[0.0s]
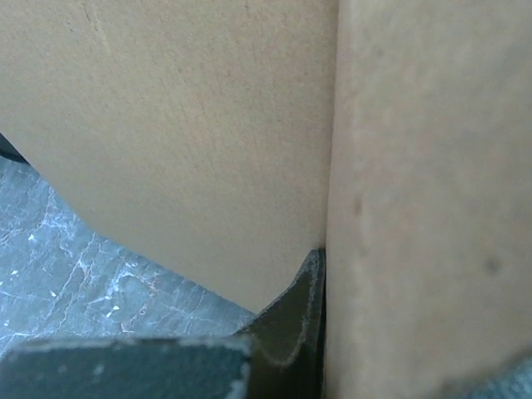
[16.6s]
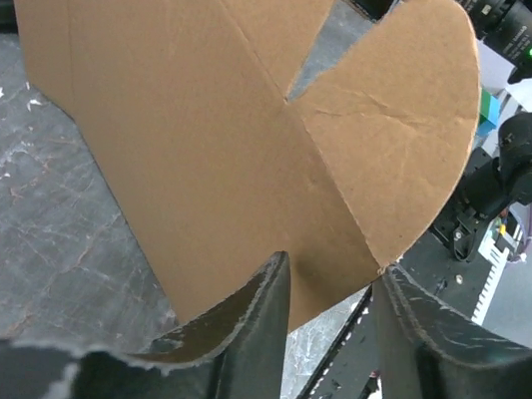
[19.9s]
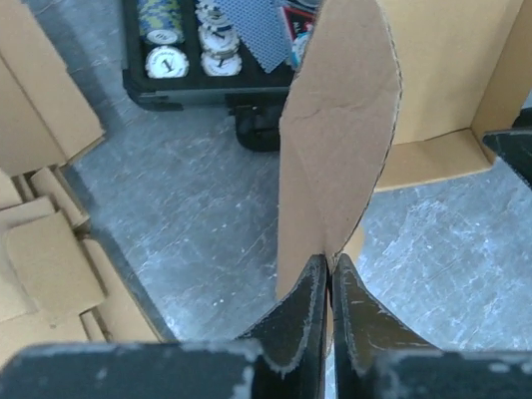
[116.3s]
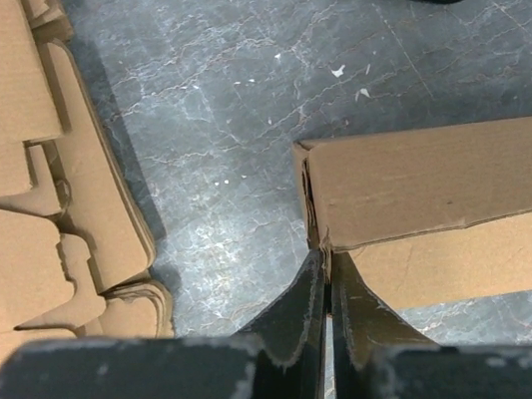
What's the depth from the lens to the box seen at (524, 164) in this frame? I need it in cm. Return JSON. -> {"value_cm": 14.2}
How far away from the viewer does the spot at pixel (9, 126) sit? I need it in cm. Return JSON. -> {"value_cm": 27.9}
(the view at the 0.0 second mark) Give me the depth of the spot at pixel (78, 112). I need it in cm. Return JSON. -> {"value_cm": 17.5}
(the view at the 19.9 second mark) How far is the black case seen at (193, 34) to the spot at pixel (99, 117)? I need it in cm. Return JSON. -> {"value_cm": 12.7}
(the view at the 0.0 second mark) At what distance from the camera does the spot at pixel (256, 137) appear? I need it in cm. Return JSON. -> {"value_cm": 11.9}
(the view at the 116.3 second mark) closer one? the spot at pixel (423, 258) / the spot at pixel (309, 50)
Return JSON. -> {"value": "spot at pixel (423, 258)"}
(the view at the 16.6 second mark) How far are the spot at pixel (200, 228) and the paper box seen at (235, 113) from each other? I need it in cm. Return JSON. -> {"value_cm": 8.7}
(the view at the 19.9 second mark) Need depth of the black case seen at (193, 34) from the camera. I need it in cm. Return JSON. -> {"value_cm": 42.6}
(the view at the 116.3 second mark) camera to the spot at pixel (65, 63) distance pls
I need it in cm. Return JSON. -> {"value_cm": 29.5}
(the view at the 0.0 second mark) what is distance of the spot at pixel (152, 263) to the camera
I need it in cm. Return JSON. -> {"value_cm": 31.9}
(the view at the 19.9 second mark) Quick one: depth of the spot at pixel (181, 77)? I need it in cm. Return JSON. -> {"value_cm": 41.7}
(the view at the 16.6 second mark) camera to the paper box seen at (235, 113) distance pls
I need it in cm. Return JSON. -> {"value_cm": 16.7}
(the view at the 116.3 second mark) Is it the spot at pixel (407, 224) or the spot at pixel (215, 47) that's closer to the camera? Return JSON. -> {"value": "spot at pixel (407, 224)"}
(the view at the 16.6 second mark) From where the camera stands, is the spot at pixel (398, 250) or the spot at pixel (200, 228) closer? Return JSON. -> {"value": "spot at pixel (398, 250)"}
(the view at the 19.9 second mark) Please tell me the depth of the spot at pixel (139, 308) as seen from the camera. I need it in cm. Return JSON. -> {"value_cm": 42.1}
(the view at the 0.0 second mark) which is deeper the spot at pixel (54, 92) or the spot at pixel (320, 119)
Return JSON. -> {"value": "spot at pixel (54, 92)"}
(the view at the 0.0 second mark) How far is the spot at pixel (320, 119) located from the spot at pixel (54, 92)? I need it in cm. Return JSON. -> {"value_cm": 11.9}
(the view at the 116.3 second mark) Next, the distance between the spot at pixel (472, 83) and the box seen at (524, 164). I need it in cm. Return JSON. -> {"value_cm": 20.4}
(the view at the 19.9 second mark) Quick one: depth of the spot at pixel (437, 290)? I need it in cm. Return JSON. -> {"value_cm": 48.6}
